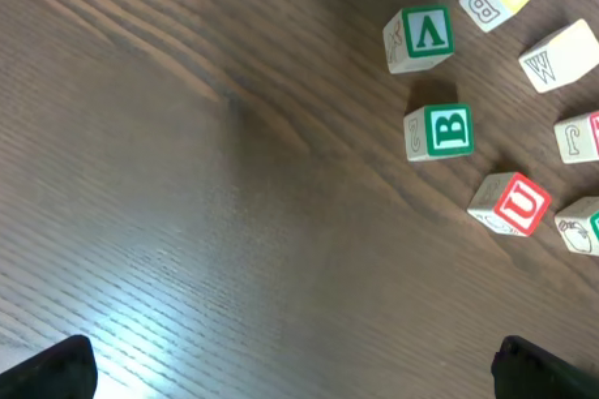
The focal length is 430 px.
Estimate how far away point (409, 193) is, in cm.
28.1
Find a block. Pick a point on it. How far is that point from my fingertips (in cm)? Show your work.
Where the fingertips would meet: pixel (287, 361), depth ≈ 9.5 cm
Block: pixel (510, 204), depth ≈ 25.8 cm
Ahead = object depth − fingertip depth = 25.8 − 9.5 = 16.3 cm
Right of the fingertips ≈ 13.5 cm
Down from the fingertips ≈ -3.9 cm
Total distance = √(ahead² + right² + down²) = √(16.3² + 13.5² + (-3.9)²) = 21.5 cm
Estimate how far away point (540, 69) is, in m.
0.28
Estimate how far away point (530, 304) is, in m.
0.30
